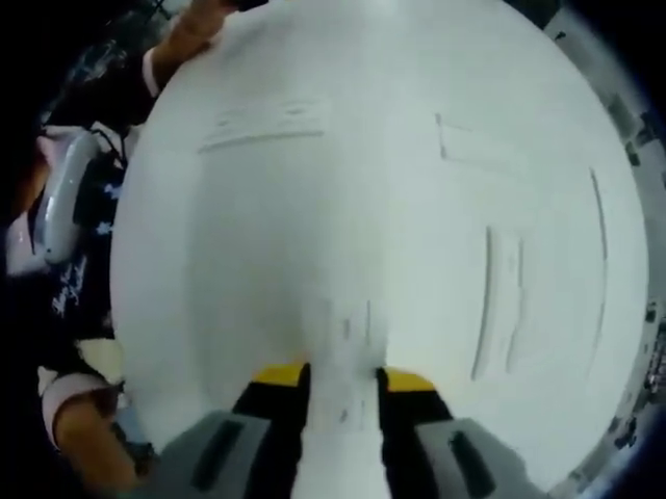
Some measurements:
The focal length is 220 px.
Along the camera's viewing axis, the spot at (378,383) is 10 centimeters out.
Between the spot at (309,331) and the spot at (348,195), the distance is 8 centimeters.
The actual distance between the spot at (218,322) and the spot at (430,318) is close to 13 centimeters.
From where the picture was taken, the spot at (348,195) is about 12 centimeters away.
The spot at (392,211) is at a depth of 12 centimeters.
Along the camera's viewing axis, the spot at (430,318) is 11 centimeters out.
